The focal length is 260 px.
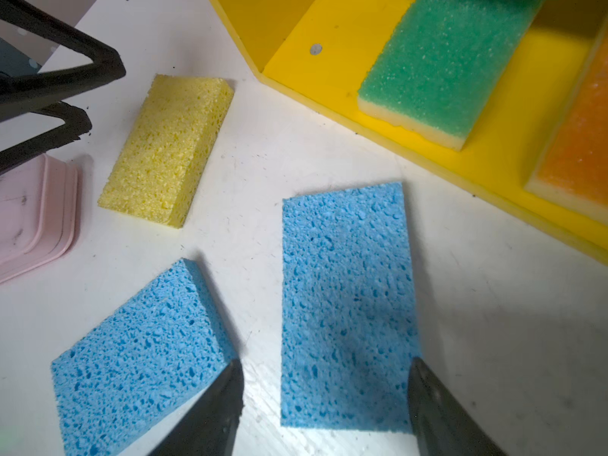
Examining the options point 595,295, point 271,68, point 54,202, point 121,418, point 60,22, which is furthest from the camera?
point 54,202

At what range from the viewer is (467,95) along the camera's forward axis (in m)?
0.128

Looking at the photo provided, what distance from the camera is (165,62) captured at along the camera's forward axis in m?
0.271

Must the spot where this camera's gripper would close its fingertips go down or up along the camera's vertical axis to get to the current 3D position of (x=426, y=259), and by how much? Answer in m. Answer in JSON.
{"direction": "up", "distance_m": 0.032}

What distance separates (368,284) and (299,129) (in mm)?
123

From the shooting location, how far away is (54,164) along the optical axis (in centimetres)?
24.5

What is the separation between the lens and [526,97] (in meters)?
0.136

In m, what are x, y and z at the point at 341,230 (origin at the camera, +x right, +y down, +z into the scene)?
(0.023, 0.001, 0.151)

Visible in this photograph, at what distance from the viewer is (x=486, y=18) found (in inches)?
5.30

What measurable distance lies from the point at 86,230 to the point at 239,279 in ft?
0.531

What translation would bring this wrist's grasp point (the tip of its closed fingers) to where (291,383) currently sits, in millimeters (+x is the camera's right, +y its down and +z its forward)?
(-14, 28, 44)

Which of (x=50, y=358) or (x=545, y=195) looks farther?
(x=50, y=358)

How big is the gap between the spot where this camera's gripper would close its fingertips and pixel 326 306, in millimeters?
49

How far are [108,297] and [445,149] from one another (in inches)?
10.36

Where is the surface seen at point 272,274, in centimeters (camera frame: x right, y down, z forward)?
(-2.0, 2.9, 17.5)

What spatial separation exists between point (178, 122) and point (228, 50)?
0.085 meters

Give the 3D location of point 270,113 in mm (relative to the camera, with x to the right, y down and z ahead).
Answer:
(-26, -87, 211)

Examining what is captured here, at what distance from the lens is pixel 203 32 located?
0.265 meters

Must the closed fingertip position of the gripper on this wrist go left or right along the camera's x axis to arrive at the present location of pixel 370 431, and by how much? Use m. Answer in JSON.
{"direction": "right", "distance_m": 0.024}

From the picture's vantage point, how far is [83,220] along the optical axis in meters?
0.248

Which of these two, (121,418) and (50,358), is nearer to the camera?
(121,418)

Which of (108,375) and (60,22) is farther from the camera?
(108,375)

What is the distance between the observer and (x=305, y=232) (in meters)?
0.158

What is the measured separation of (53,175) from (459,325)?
1.090 ft

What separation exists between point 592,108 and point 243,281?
0.686ft

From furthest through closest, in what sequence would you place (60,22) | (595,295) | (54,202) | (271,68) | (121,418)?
(54,202), (271,68), (121,418), (60,22), (595,295)

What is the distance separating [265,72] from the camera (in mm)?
207
